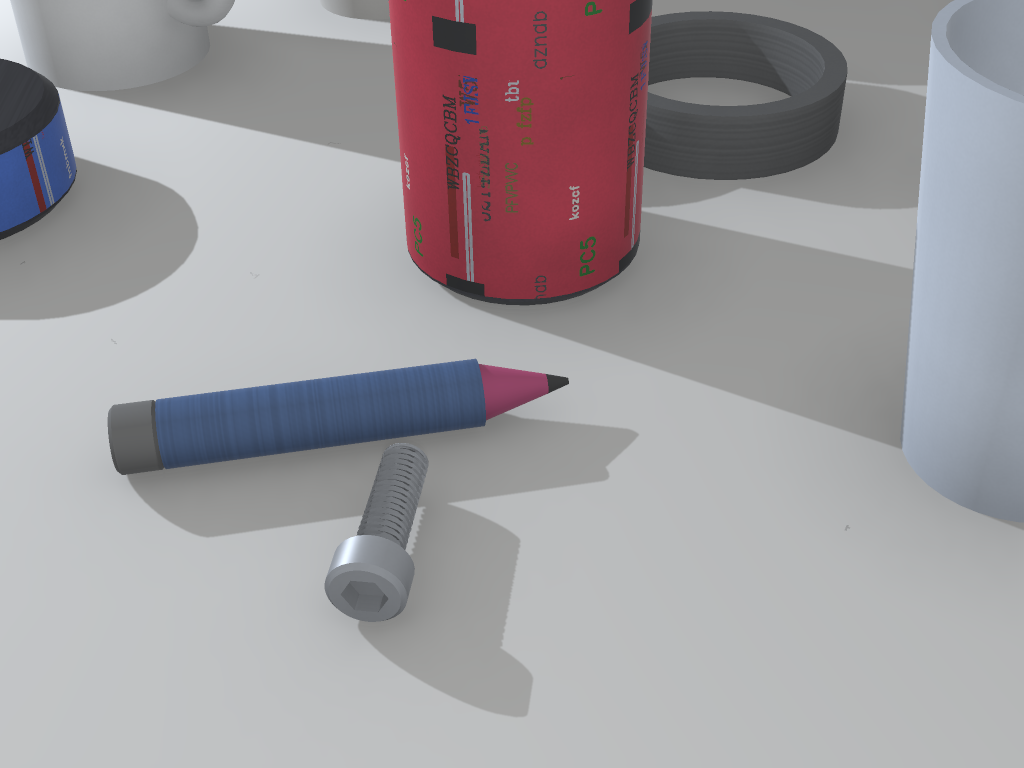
<question>Let me know the depth of point 602,405. A rough figure will do.</question>
<answer>~35 centimeters.</answer>
<question>In terms of distance to the camera, which is greater: point 115,484 or the bolt at 381,542?</question>
<answer>Point 115,484.</answer>
<question>what is distance of the marker at 316,413 to the camera
A rough figure will do.</question>
<answer>~33 centimeters.</answer>
<question>What depth does the camera see point 864,466 at? A rough figure will do.</question>
<answer>~33 centimeters.</answer>
<question>How far is it from the bolt at 381,542 over to the marker at 316,413? A rough figure will do.</question>
<answer>~5 centimeters.</answer>
